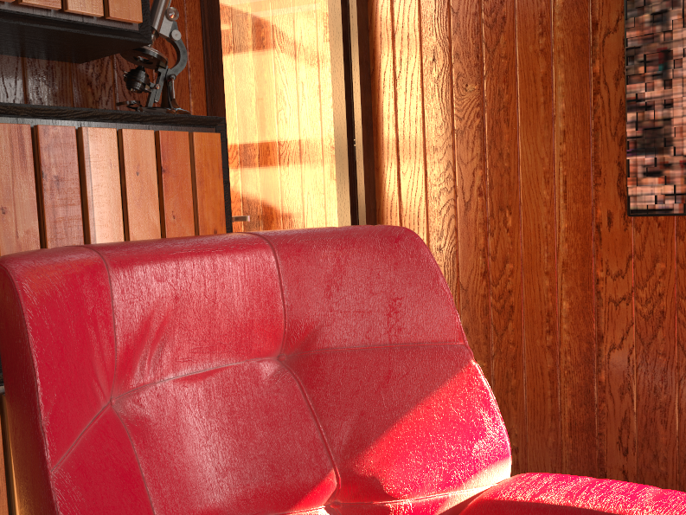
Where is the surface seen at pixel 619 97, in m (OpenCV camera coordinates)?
(0.79, -0.45, 2.17)

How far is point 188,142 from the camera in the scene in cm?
178

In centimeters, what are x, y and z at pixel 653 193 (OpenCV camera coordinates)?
(84, -17, 206)

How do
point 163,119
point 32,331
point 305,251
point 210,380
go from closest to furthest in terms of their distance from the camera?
point 32,331, point 210,380, point 305,251, point 163,119

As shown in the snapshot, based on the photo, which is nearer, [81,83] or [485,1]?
[81,83]

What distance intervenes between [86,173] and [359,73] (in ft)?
4.44

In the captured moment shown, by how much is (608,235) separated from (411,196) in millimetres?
719

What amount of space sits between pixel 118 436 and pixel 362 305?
0.36 meters

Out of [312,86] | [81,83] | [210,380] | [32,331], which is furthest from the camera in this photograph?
[312,86]

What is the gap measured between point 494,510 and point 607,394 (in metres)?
1.52

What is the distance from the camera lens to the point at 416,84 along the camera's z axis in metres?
2.63

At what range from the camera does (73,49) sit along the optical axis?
175 centimetres

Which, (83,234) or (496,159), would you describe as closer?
(83,234)

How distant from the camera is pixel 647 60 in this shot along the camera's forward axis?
2.06m

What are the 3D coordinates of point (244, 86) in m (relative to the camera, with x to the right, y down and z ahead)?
(-0.38, -0.66, 3.00)

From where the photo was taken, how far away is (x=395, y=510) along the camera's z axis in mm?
928

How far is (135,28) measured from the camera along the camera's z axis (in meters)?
1.70

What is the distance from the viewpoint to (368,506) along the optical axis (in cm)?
93

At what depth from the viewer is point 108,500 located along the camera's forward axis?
648 millimetres

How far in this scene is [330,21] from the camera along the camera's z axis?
2767mm

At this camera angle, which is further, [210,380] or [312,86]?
[312,86]

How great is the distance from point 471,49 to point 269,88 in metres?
0.84

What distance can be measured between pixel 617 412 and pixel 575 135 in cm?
83
